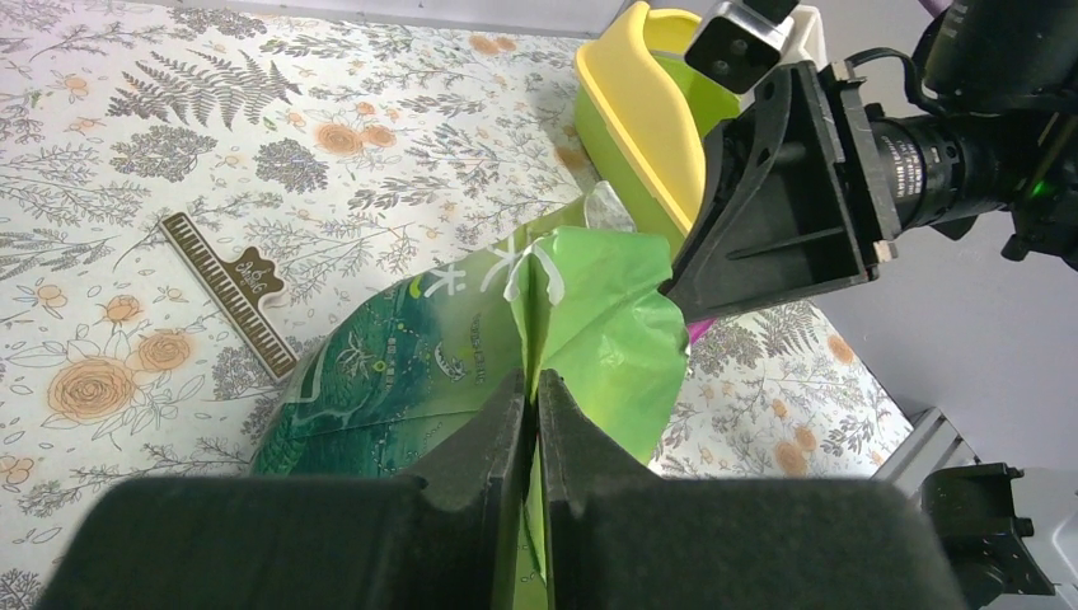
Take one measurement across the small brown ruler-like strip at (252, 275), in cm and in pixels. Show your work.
True span ≈ 4.5 cm
Edges: (217, 302), (272, 261)
Span in the image = √((272 − 217)² + (302 − 261)²) = 69 px
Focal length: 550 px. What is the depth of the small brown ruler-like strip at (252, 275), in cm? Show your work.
Depth = focal length × true span ÷ span in the image = 550 × 4.5 ÷ 69 = 35.9 cm
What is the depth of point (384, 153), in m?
0.52
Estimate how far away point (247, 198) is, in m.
0.43
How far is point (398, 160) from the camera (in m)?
0.52
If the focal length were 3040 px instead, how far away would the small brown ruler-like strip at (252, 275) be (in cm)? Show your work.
Depth = focal length × true span ÷ span in the image = 3040 × 4.5 ÷ 69 = 198.3 cm
